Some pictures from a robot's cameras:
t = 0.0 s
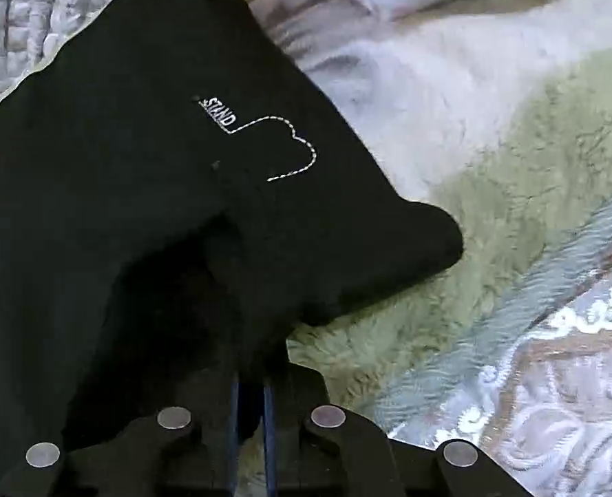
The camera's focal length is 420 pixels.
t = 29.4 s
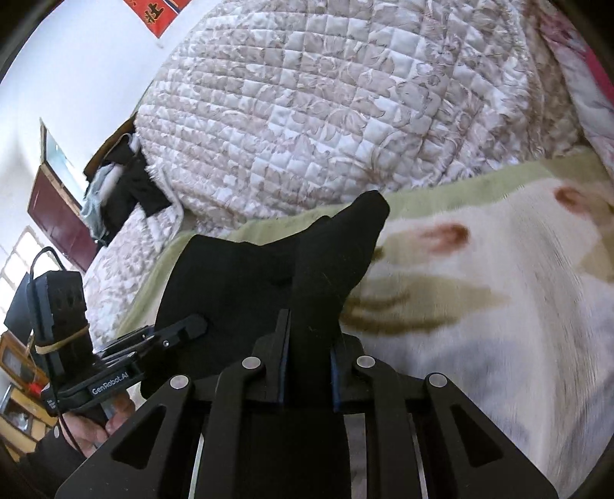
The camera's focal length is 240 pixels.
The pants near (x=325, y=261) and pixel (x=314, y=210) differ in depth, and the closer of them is the pants near (x=325, y=261).
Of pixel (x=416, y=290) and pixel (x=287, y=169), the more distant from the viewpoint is pixel (x=287, y=169).
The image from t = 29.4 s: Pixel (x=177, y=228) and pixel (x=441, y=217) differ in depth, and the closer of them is pixel (x=441, y=217).
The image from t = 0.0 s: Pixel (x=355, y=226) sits 5.1 inches from the camera.
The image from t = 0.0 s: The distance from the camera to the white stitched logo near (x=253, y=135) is 6.3 inches.
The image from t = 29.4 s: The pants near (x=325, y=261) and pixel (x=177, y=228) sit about 20.7 inches from each other.
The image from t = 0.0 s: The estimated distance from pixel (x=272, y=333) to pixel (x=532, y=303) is 3.2 inches.
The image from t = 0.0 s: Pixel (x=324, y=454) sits 3.0 inches from the camera.
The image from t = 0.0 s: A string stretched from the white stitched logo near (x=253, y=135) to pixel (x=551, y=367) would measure 5.3 inches.
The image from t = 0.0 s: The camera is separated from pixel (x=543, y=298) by 4.8 inches.
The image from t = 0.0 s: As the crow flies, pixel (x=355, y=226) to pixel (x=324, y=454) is 2.8 inches.
